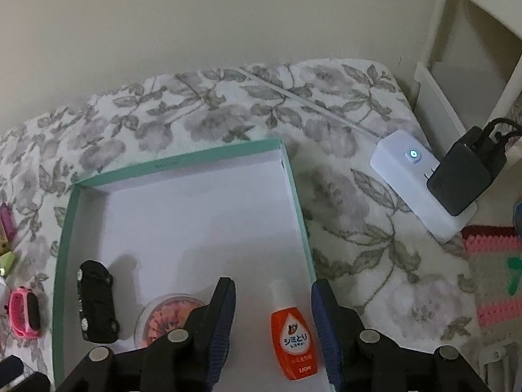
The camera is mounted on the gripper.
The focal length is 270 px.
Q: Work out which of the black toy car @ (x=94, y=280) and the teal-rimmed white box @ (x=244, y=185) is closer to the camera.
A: the black toy car
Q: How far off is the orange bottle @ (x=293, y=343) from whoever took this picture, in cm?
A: 17 cm
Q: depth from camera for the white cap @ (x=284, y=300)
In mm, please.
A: 198 mm
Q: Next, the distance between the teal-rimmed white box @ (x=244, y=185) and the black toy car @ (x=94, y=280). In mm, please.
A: 166 mm
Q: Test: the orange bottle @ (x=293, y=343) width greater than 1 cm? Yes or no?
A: yes
